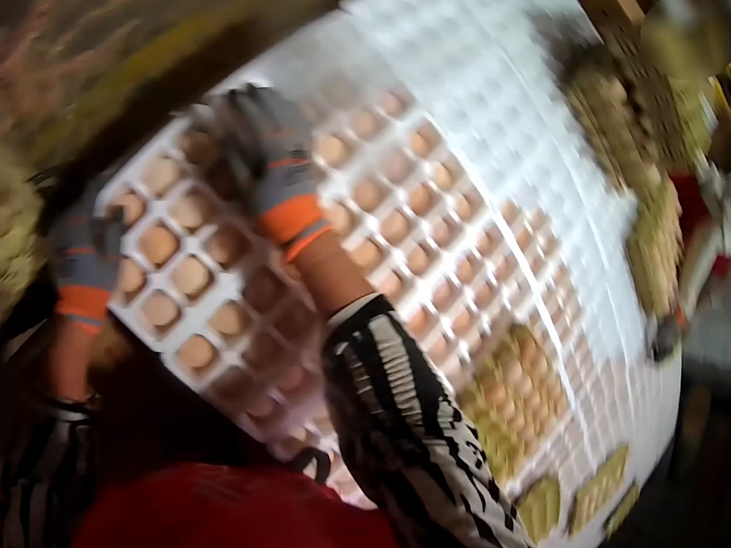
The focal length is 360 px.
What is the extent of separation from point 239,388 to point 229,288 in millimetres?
134

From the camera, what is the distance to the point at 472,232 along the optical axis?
0.54m

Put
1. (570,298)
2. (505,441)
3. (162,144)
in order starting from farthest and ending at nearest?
(570,298)
(505,441)
(162,144)

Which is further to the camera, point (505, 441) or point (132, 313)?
point (505, 441)

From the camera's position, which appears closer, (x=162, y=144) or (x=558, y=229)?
(x=162, y=144)

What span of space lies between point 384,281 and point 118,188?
13.96 inches

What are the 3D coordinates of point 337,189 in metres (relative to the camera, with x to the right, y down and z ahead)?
(-0.034, -0.104, 0.440)

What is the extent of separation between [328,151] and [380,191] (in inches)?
3.42

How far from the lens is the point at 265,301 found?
43.8 centimetres

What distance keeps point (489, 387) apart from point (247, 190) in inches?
17.94

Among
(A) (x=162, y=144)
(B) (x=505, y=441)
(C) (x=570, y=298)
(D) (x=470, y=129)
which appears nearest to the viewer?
(A) (x=162, y=144)

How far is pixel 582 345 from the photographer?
2.367 ft

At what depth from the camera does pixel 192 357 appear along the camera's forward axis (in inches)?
16.62

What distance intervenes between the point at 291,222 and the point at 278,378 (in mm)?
228

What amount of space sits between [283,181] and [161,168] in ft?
0.64

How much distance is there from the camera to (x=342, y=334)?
0.32 metres

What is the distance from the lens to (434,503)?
0.22 metres

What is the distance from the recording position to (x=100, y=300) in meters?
0.29

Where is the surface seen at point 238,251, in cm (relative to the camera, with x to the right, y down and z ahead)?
(-15.2, -2.7, 41.5)

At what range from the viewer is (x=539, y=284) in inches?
24.68

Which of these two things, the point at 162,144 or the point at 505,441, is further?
the point at 505,441

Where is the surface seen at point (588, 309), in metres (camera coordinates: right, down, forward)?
(0.508, 0.077, 0.708)

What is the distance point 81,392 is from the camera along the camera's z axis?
0.26m
